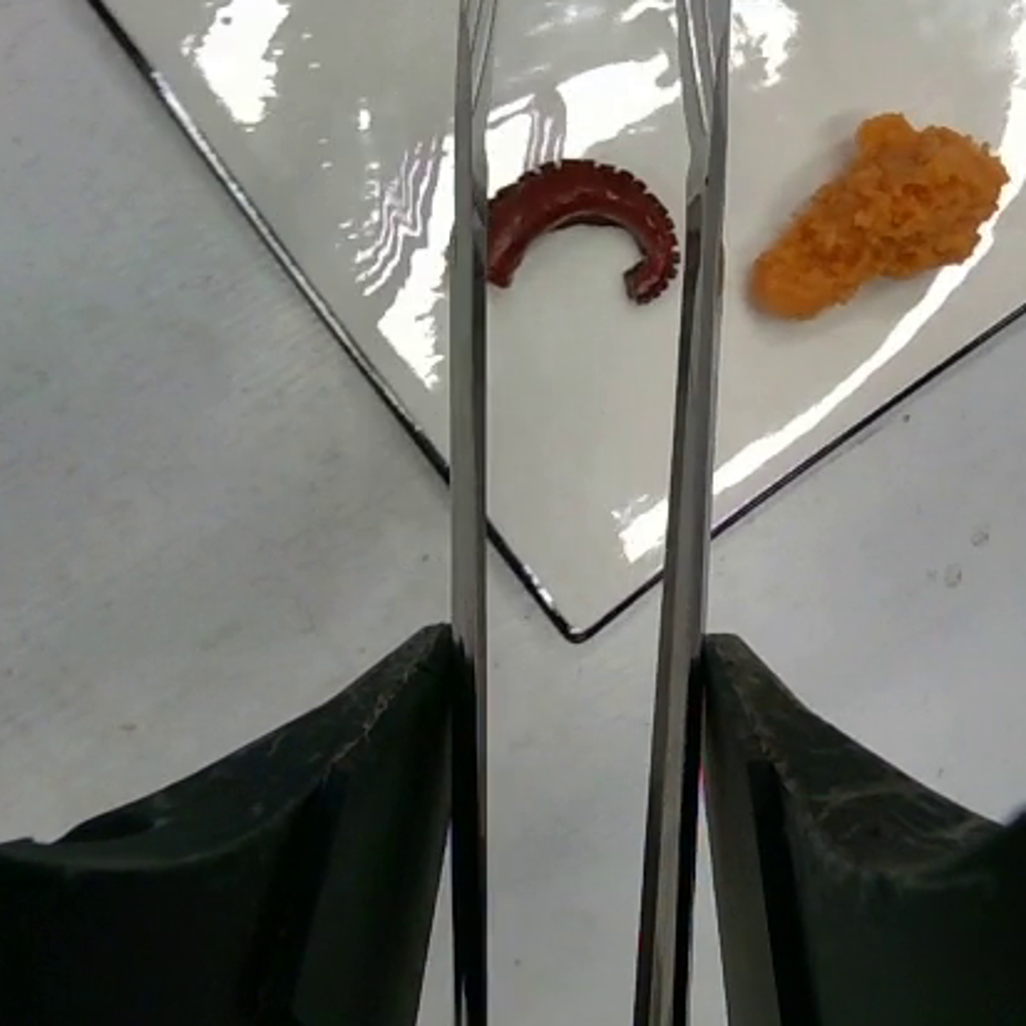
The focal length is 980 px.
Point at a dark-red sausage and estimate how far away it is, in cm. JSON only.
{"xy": [577, 204], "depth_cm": 25.4}
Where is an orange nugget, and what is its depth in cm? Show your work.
Position in the image: (885, 204)
Opposite edges: (814, 317), (961, 132)
Apparent size = √((961 - 814)² + (317 - 132)²) = 236 px
Real size ≈ 5.9 cm
Distance from the camera = focal length · real size / apparent size = 980 · 5.9 / 236 = 24.5 cm
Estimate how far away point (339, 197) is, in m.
0.251
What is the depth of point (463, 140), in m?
0.255
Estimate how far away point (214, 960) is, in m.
0.064
